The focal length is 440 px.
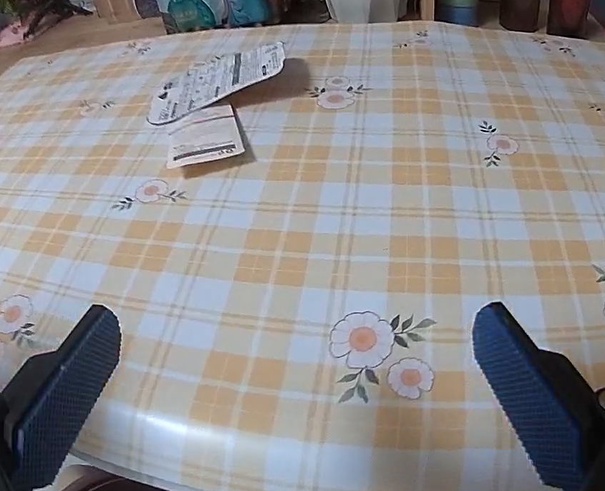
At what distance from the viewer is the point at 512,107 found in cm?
40.5

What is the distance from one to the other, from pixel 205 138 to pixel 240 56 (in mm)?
146

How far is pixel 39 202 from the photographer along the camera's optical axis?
38.6cm

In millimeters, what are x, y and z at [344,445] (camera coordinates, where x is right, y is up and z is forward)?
(23, -110, 224)

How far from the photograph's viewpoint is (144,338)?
28.0 centimetres

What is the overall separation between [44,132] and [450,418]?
536 millimetres

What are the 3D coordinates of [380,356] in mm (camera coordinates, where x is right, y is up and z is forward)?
(46, -67, 256)

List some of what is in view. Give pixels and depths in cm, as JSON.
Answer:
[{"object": "wrapper", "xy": [219, 79], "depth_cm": 45.8}, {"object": "packet", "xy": [206, 144], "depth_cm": 38.7}]

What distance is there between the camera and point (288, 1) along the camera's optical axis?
67.1 centimetres

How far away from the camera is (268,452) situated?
227 millimetres

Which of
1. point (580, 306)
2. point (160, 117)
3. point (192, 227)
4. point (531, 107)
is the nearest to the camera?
point (580, 306)

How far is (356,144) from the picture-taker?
0.390 meters

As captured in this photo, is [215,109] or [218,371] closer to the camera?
[218,371]

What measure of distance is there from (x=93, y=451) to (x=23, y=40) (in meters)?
1.080

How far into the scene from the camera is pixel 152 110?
46.4 cm

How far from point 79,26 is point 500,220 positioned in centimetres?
101.2

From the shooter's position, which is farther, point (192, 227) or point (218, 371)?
point (192, 227)

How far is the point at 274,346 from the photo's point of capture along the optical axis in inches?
10.60
